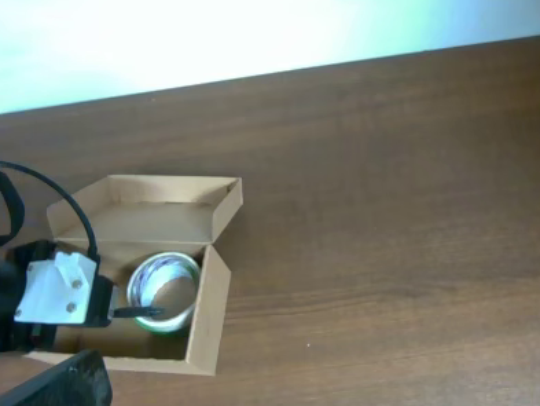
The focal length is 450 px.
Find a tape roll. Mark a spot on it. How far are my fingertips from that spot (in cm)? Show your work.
Where the fingertips would meet: at (327, 373), depth ≈ 9.5 cm
Tape roll: at (162, 284), depth ≈ 58.1 cm
Ahead = object depth - fingertip depth = 58.1 - 9.5 = 48.6 cm
Right of the fingertips ≈ -21.6 cm
Down from the fingertips ≈ 6.3 cm
Distance = sqrt(ahead^2 + right^2 + down^2) = sqrt(48.6^2 + (-21.6)^2 + 6.3^2) = 53.6 cm
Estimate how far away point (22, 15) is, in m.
0.608
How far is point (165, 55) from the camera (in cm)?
70.5
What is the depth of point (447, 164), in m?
0.668
